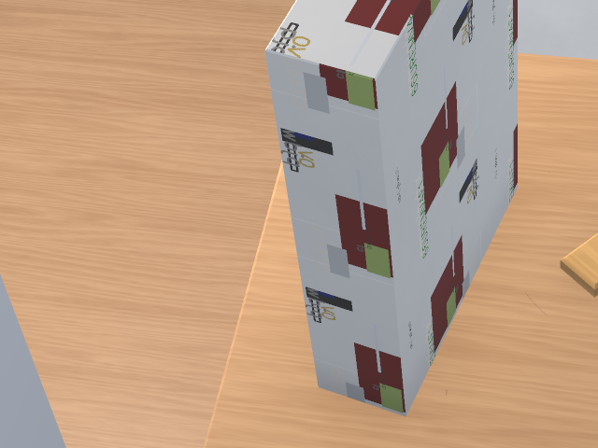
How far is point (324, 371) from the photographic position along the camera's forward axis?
41.15 inches

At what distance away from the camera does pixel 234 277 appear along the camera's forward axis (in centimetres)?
209.4

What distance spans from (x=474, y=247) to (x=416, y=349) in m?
0.091

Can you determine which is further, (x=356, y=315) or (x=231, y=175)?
(x=231, y=175)

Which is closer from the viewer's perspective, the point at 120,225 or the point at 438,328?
the point at 438,328

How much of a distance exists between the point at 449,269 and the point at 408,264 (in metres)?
0.089

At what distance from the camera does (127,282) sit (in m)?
2.104

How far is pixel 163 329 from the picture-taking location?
205.8 cm

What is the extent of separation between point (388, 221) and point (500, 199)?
22.3cm

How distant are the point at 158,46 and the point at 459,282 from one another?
1.323 metres

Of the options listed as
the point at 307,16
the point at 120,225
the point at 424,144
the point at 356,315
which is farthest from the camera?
the point at 120,225

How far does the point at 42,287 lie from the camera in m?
2.112

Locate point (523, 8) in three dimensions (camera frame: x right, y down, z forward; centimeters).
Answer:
(21.0, -20.1, 167.8)

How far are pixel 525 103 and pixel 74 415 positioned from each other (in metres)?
0.949

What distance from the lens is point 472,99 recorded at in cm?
98.2

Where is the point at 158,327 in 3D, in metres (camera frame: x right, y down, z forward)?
(-0.161, 0.118, 2.060)

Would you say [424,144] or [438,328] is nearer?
[424,144]

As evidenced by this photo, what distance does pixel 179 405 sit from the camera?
6.534ft

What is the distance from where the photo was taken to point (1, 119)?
7.495 ft

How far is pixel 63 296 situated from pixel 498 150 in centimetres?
111.1

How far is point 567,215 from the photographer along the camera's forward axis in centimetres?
112.6

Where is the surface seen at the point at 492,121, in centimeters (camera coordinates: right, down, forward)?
(11.2, -5.9, 103.8)

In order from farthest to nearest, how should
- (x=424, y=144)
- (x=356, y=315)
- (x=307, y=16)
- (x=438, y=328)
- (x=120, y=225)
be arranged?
1. (x=120, y=225)
2. (x=438, y=328)
3. (x=356, y=315)
4. (x=424, y=144)
5. (x=307, y=16)
